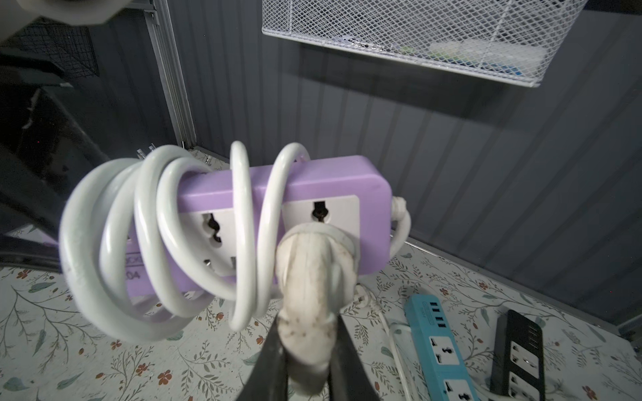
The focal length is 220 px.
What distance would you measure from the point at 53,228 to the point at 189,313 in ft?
0.209

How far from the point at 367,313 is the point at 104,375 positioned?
1.283 feet

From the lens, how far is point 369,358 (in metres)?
0.346

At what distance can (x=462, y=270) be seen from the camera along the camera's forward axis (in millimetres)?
488

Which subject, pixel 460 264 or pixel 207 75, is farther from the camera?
pixel 207 75

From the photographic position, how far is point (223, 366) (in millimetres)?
321

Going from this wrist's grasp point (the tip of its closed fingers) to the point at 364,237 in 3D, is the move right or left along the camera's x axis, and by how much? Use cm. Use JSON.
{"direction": "right", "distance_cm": 2.3}

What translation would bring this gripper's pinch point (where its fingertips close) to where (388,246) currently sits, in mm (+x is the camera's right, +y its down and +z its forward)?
(34, -30, 5)

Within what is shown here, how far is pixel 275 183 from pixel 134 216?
6.0 cm

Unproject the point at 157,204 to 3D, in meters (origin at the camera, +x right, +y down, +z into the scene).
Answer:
(-0.060, 0.003, 0.088)

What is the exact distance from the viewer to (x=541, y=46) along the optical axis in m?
0.254

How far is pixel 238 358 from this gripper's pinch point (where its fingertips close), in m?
0.309

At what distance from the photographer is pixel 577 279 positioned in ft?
1.437

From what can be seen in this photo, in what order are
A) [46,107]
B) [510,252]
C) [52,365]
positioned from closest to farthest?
[46,107]
[52,365]
[510,252]

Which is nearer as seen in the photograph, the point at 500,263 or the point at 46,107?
the point at 46,107

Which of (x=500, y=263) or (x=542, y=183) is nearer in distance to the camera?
(x=542, y=183)

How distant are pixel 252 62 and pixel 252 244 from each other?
0.580 metres

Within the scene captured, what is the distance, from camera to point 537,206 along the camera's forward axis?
0.412 meters

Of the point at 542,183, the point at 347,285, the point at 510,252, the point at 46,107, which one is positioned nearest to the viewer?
the point at 347,285

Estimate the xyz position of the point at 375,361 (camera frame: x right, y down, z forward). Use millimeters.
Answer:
(99, 235, 344)

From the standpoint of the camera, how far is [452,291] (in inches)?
17.57

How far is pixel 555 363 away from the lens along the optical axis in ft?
1.200

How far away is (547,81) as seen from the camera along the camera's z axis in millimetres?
333

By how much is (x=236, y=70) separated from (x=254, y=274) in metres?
0.624

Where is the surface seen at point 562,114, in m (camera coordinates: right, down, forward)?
(0.382, -0.116, 0.341)

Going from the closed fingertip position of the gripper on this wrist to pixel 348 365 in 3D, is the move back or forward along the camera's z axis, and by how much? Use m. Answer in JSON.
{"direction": "back", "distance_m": 0.029}

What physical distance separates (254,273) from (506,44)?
1.231ft
